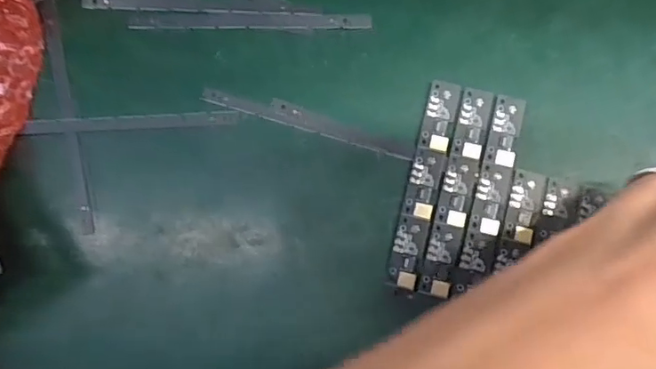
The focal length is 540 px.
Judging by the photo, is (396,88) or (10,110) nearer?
(396,88)

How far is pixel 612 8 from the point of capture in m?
0.193

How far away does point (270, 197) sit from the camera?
20.9cm

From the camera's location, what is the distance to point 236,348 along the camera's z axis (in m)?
0.204

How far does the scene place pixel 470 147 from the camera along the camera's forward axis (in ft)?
0.633

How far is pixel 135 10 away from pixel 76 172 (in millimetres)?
67

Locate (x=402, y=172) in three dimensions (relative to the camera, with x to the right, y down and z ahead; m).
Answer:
(0.027, -0.004, 0.197)

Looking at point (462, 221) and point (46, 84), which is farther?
point (46, 84)

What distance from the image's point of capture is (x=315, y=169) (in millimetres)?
206

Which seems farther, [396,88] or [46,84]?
[46,84]

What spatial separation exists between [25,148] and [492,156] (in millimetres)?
176

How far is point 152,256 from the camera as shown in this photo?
0.217 meters

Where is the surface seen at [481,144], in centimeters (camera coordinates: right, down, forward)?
(5.6, -1.4, 19.2)

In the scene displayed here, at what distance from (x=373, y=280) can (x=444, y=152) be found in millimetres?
53

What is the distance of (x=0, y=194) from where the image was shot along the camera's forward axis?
0.715ft

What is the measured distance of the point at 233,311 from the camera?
207 millimetres

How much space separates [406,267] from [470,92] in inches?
2.68

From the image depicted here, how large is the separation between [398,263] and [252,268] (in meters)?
0.055

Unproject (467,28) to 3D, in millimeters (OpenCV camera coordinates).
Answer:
(53, -59, 202)

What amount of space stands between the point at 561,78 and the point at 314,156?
0.317 feet

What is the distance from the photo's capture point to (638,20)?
19.1cm
